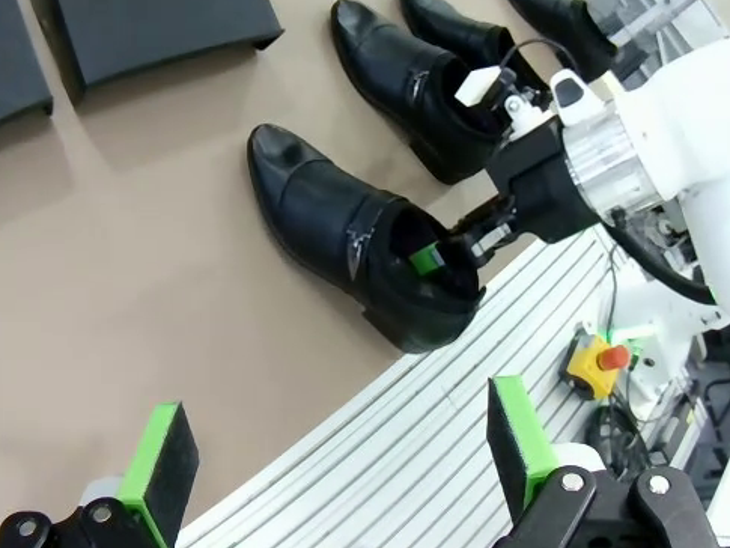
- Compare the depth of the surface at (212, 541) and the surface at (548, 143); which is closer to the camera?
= surface at (548, 143)
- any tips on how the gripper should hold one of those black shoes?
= pinch it gently by the edge of the opening so the leather doesn't get creased or scratched.
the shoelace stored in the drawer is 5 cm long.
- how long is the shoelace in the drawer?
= the shoelace in the drawer is 5 cm long.
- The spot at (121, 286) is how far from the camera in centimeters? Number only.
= 43.7
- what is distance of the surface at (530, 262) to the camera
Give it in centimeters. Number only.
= 87.5
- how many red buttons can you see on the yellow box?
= just one
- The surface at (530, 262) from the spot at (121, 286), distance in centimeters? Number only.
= 65.1
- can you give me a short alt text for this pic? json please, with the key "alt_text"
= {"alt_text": "a white robot arm gripping the back of a black dress shoe on a brown surface, with another gripper's green-edged fingers in the foreground"}
